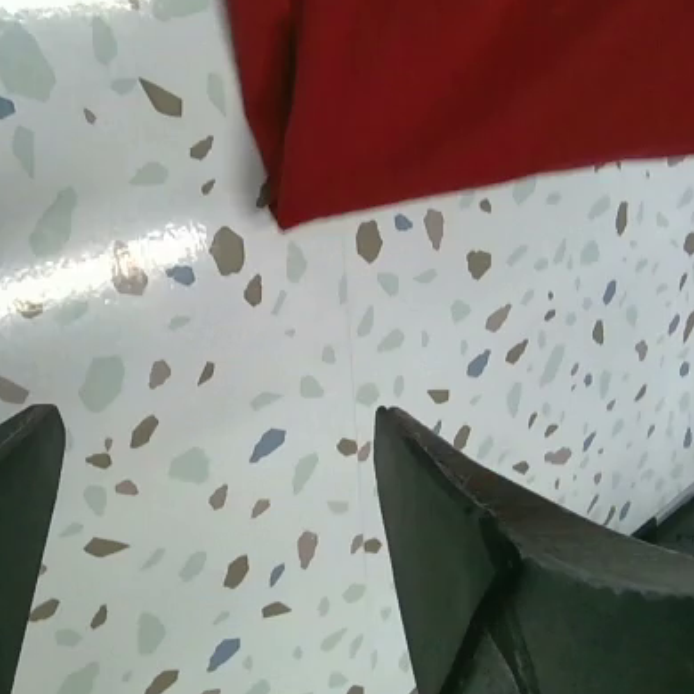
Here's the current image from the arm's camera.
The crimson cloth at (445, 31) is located 198 mm from the end effector's fingertips.
